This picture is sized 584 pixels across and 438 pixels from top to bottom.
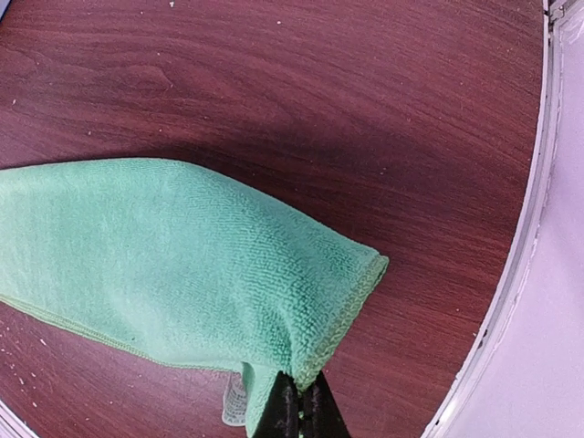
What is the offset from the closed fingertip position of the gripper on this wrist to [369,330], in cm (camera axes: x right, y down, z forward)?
(4.9, 2.4, 10.9)

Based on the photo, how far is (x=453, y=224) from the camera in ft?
0.641

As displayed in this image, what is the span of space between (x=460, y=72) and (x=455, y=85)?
13 mm

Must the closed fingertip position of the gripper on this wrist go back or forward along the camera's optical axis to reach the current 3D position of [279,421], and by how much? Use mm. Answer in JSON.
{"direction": "back", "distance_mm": 29}

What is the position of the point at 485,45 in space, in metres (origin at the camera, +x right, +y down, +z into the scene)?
(0.154, -0.140, 0.192)

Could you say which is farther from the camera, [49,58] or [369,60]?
[49,58]

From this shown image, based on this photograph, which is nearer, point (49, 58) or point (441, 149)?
point (441, 149)

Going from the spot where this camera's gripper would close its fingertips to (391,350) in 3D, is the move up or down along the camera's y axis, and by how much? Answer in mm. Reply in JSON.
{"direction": "down", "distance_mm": 41}

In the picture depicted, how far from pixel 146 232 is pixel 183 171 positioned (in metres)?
0.050

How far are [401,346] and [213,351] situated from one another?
0.421ft

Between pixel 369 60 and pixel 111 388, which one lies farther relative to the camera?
pixel 111 388

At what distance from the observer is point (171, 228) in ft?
0.616

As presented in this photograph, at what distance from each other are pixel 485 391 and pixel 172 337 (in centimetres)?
23.4

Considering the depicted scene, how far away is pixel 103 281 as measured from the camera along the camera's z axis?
0.678ft

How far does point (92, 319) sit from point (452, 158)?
0.307 m

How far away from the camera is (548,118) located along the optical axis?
0.622ft

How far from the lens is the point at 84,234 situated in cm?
21.2

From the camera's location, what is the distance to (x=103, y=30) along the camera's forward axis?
224mm

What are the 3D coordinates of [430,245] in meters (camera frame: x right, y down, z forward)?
(0.091, 0.019, 0.197)

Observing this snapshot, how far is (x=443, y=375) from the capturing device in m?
0.195

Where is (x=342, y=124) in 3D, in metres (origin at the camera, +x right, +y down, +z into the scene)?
(0.031, -0.063, 0.203)

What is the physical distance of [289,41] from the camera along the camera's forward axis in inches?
8.12

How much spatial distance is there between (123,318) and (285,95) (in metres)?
0.204

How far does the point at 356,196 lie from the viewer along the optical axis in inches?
7.94

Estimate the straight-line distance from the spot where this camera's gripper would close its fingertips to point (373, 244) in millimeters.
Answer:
125
